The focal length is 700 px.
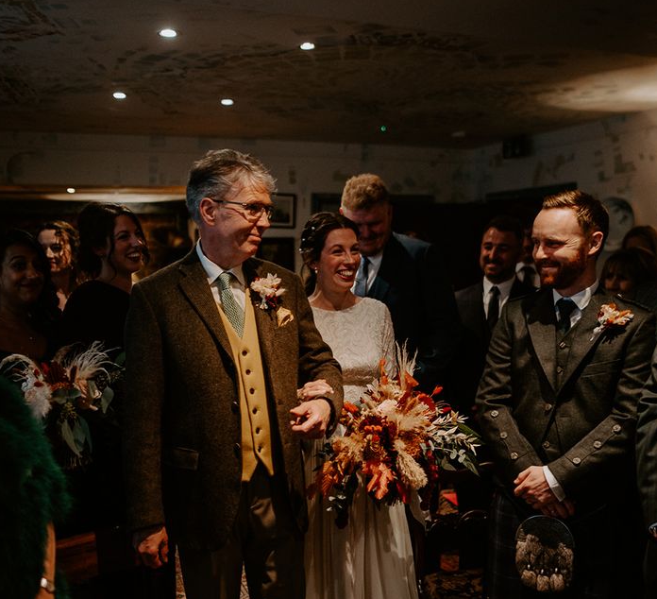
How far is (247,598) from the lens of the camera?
369 cm

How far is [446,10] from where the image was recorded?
12.0 ft

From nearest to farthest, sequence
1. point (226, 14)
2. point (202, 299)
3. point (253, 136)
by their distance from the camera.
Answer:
point (202, 299), point (226, 14), point (253, 136)

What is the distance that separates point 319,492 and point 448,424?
520 mm

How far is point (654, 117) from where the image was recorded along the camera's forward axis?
6.98 metres

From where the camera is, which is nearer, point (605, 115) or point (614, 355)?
point (614, 355)

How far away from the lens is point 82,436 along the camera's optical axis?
2113 millimetres

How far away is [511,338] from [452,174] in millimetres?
7540

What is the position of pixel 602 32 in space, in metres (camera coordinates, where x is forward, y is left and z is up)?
(4.09, -1.61, 1.57)

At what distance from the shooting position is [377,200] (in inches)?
140

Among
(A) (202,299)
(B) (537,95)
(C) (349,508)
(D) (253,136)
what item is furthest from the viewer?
(D) (253,136)

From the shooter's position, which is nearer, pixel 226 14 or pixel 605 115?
pixel 226 14

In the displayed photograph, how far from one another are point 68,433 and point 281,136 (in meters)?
6.91

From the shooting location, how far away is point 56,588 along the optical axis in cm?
153

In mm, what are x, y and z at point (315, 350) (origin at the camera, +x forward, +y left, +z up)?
(2299, 42, -170)

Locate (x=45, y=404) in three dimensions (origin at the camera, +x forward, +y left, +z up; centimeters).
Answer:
(206, 84, -31)

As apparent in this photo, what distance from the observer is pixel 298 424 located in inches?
81.1

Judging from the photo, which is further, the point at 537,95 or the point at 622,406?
the point at 537,95

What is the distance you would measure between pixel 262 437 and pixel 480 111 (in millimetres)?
5811

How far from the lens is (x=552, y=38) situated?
4123 mm

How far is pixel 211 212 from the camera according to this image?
83.4 inches

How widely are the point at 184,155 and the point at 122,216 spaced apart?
5576 millimetres

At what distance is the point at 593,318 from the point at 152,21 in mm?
3166
